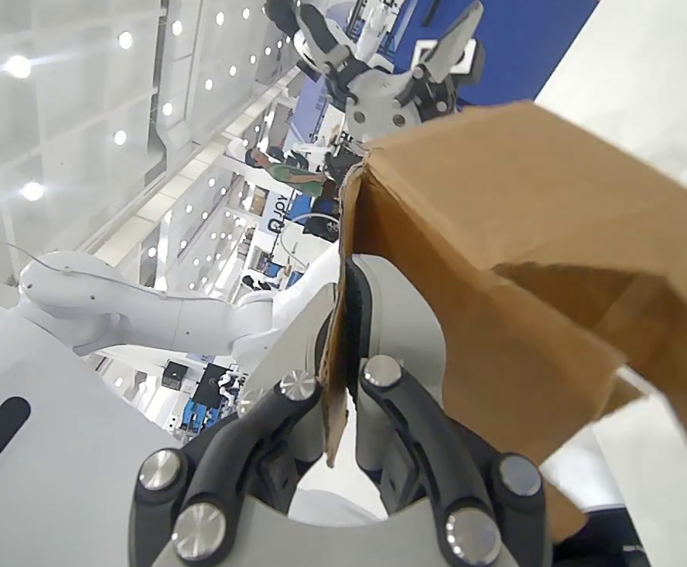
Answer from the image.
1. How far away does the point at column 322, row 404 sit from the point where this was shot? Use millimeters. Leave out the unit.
85
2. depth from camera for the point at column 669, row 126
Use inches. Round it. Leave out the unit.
14
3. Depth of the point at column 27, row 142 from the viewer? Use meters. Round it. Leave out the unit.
3.90
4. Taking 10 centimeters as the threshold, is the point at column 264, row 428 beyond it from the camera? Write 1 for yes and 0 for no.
0
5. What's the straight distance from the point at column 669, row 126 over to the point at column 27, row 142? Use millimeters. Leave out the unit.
5412
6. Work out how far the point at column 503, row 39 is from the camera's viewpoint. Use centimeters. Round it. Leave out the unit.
110
